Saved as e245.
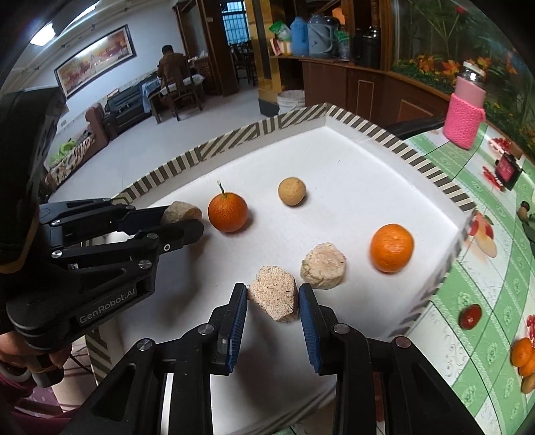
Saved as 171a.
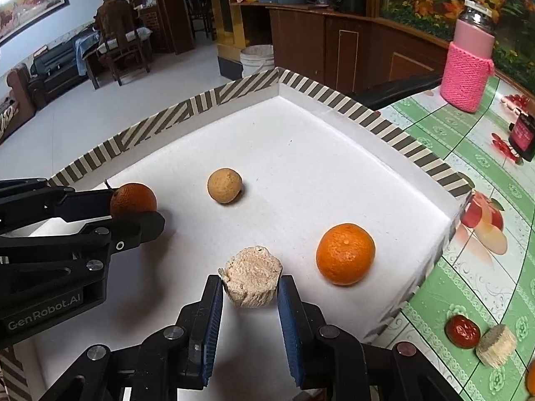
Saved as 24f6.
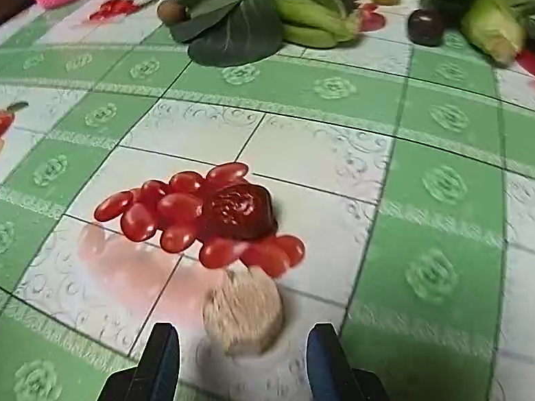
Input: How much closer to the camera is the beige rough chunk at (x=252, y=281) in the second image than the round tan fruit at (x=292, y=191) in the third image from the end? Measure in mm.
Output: 47 mm
